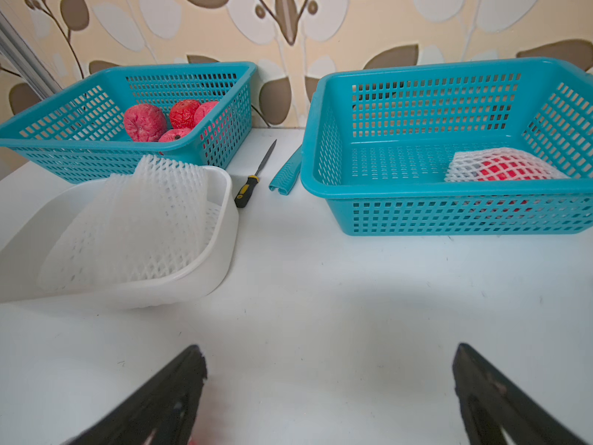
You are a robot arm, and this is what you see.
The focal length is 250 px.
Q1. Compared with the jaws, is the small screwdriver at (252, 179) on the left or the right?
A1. Should be left.

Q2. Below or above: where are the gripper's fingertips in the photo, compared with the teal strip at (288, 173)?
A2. The gripper's fingertips appear below the teal strip at (288, 173) in the photo.

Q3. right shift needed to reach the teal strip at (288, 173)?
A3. No

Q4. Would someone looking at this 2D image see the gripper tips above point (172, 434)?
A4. Yes.

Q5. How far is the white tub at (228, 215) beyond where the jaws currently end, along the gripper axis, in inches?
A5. Looks like 7.7 inches.

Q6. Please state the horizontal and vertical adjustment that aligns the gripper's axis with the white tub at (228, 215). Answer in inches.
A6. In gripper coordinates, pointing the fingers straight at the white tub at (228, 215) calls for a shift of 4.5 inches to the left and 1.5 inches down.

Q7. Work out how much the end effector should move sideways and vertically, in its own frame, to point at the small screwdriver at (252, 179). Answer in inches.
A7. Move the gripper 4.6 inches to the left and 1.5 inches down.

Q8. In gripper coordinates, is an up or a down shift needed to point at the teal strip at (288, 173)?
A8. To aim directly at the teal strip at (288, 173), the end effector must shift, in its own frame, down.

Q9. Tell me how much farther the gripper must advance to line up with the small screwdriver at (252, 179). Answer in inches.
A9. Around 12.5 inches forward.

